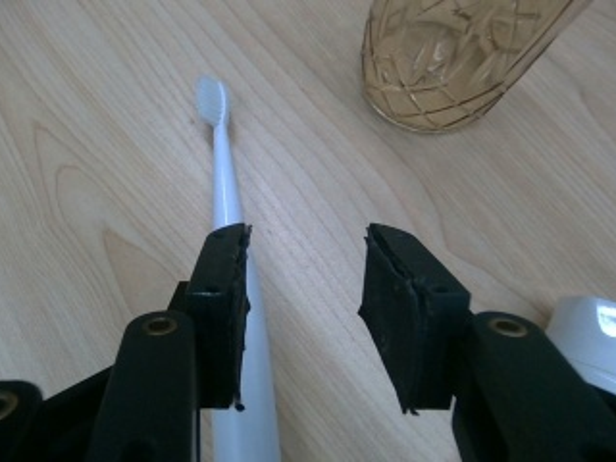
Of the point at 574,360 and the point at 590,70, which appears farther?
the point at 590,70

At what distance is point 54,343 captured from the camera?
0.567ft

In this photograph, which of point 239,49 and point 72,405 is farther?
point 239,49

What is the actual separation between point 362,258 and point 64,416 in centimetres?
14.7

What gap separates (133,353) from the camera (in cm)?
6.0

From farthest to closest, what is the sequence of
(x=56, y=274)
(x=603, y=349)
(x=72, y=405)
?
(x=56, y=274) > (x=603, y=349) > (x=72, y=405)

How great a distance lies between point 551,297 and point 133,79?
0.741ft

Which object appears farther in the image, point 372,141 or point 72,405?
point 372,141

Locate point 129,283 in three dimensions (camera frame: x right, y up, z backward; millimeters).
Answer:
(-80, -24, -182)

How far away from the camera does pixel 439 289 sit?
0.074 meters

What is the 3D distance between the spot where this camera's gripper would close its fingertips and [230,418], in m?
0.087

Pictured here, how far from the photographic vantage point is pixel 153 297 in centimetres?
18.1

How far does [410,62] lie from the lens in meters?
0.173

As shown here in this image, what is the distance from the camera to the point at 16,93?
20.6cm

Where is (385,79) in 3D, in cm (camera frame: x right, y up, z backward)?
(3.4, 6.7, -18.8)

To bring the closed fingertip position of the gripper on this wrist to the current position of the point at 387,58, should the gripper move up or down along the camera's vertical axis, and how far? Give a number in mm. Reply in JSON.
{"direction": "up", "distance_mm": 79}

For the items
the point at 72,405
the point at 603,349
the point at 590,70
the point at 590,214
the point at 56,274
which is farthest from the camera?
the point at 590,70

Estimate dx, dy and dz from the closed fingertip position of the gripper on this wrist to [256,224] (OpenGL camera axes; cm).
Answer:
(-2.3, 1.0, -8.1)

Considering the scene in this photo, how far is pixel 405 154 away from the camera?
0.681 ft

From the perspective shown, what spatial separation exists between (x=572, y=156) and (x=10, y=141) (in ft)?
0.911

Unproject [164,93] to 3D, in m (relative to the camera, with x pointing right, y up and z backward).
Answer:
(-0.074, 0.071, -0.210)

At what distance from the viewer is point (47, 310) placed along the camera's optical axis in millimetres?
176

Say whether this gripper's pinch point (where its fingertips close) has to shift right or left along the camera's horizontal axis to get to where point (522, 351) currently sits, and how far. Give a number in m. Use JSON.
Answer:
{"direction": "right", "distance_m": 0.034}

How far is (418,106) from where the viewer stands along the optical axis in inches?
7.62

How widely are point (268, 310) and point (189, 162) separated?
0.081 metres

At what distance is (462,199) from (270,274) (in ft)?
0.317

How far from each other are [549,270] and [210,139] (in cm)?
16.8
